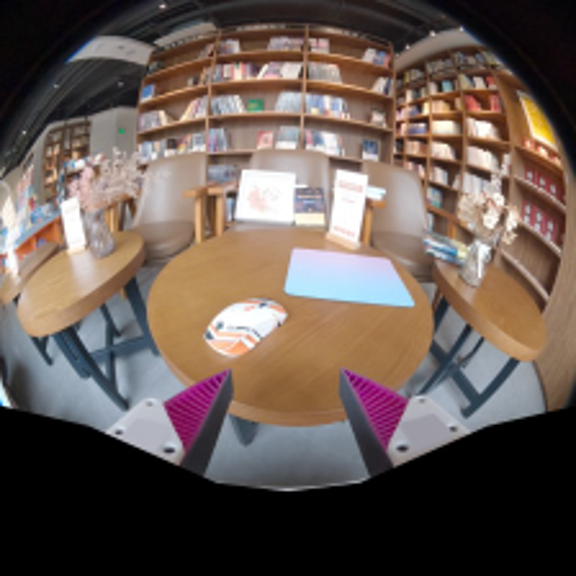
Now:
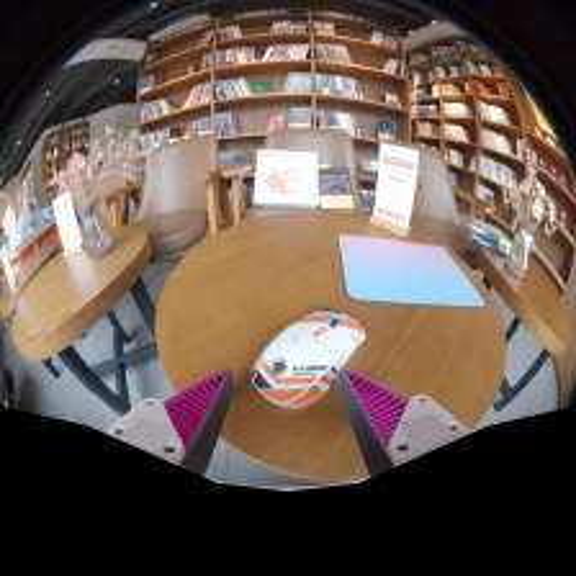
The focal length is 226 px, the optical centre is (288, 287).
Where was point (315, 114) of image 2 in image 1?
[302, 133]
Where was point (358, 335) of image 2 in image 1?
[279, 315]
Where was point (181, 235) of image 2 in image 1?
[171, 243]
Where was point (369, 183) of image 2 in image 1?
hidden
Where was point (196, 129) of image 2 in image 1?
[191, 143]
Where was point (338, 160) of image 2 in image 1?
[314, 181]
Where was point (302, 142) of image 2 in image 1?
[283, 163]
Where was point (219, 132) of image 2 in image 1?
[212, 147]
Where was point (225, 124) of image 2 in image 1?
[217, 140]
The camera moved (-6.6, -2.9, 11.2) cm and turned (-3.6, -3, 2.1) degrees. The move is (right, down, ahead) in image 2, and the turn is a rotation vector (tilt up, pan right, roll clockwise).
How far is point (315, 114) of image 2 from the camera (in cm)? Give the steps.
Same point in image 1: (302, 133)
Lens distortion: too large to triangulate
Estimated depth ≈ 141.4 cm
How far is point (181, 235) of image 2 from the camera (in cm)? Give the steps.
Same point in image 1: (171, 243)
Lens distortion: too large to triangulate
Estimated depth ≈ 73.7 cm
